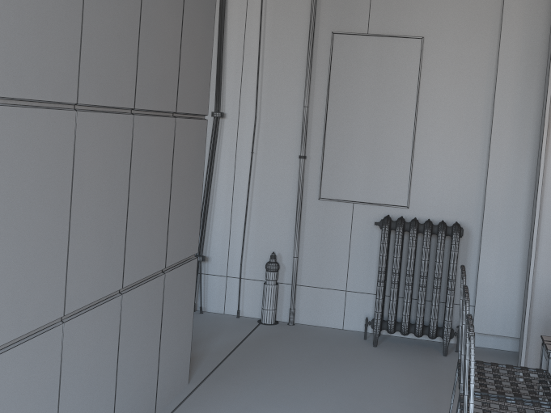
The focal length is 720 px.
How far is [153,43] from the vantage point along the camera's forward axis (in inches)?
132

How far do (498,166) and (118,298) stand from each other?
10.2 feet

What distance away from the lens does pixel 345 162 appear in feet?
18.5

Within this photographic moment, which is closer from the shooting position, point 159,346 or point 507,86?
point 159,346

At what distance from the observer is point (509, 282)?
17.3 ft

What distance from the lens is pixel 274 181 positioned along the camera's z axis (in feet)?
19.0

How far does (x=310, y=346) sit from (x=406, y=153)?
5.39 feet

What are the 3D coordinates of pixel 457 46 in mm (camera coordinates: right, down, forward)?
(1394, -1226, 5368)

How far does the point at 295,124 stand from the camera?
5.72 m

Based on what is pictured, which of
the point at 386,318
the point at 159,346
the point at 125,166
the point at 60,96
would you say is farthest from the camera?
the point at 386,318

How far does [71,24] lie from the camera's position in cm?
264

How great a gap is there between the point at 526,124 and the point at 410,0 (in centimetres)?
130

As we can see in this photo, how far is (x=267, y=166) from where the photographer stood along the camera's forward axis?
5807 millimetres

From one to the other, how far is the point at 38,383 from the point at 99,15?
1415 millimetres

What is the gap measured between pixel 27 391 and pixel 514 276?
3731 mm

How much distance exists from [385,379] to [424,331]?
0.83m

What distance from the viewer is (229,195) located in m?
5.91

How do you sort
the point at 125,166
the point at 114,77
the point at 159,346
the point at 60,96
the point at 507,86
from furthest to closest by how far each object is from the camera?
the point at 507,86, the point at 159,346, the point at 125,166, the point at 114,77, the point at 60,96

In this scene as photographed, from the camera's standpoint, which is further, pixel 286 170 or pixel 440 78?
pixel 286 170

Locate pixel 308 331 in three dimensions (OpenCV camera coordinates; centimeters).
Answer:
(26, 98, 566)

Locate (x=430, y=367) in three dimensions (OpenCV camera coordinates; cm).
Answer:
(108, 112, 500)

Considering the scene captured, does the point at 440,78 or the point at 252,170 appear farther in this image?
the point at 252,170

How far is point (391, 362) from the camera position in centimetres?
505
